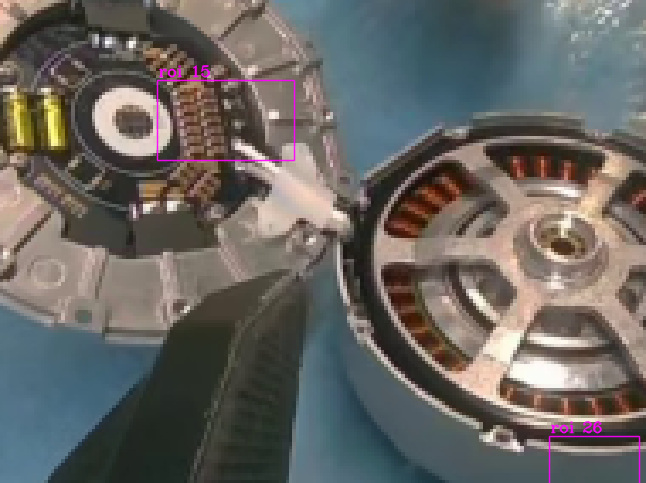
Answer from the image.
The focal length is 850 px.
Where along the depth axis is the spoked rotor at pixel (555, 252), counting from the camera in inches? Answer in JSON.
{"answer_in": 6.9}
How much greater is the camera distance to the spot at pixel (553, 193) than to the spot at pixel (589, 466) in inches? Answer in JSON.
{"answer_in": 1.9}
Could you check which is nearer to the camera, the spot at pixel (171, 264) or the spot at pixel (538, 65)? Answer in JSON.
{"answer": "spot at pixel (171, 264)"}
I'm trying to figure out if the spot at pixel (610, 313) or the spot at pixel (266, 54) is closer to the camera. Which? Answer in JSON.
{"answer": "spot at pixel (610, 313)"}
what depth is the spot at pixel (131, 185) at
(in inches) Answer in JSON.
{"answer_in": 6.6}
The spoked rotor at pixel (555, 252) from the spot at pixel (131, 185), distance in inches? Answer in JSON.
{"answer_in": 3.5}
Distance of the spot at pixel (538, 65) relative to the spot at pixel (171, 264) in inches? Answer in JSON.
{"answer_in": 6.4}
